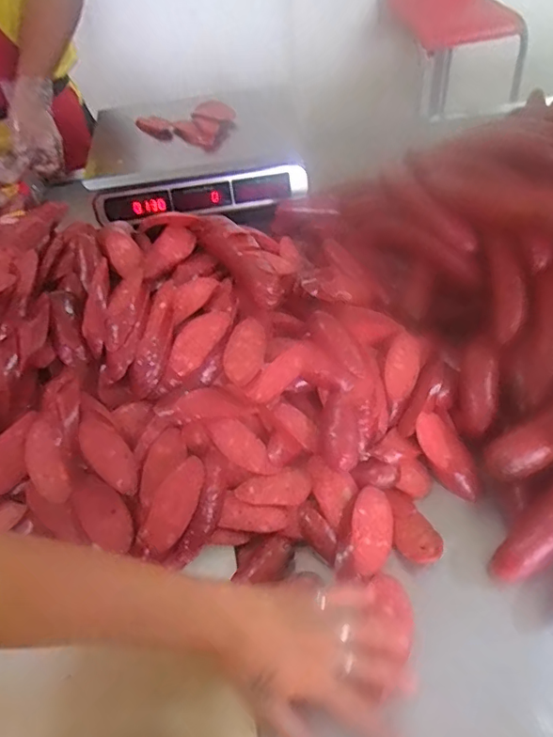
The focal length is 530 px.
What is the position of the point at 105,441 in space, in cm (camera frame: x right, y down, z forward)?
(-15.5, 6.6, 47.9)

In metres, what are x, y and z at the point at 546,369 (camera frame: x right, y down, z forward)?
(0.265, 0.001, 0.517)

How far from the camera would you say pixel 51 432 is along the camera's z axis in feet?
1.545

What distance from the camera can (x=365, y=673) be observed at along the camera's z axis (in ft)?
1.330

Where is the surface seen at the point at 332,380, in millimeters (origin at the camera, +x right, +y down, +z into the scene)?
(57, 12, 541)

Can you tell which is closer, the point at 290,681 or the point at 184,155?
the point at 290,681

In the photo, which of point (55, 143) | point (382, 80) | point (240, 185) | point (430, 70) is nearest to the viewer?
point (240, 185)

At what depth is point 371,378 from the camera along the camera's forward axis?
0.558 m

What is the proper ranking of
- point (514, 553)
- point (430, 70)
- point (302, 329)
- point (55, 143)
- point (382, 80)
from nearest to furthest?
point (514, 553) < point (302, 329) < point (55, 143) < point (430, 70) < point (382, 80)

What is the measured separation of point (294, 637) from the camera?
1.269 feet

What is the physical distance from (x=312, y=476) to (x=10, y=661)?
11.86 inches

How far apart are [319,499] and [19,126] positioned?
3.192 ft

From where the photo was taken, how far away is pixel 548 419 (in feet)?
1.581

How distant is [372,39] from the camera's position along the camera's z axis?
6.856 ft

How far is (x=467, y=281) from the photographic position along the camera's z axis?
641mm

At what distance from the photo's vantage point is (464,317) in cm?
66.3

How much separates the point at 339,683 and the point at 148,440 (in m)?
0.259

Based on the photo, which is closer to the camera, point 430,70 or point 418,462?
point 418,462

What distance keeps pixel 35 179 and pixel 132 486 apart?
0.850m

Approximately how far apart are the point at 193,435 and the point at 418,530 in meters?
0.230

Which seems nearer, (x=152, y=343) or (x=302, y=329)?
(x=152, y=343)

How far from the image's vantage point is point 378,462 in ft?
1.714

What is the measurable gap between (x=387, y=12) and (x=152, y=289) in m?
2.014
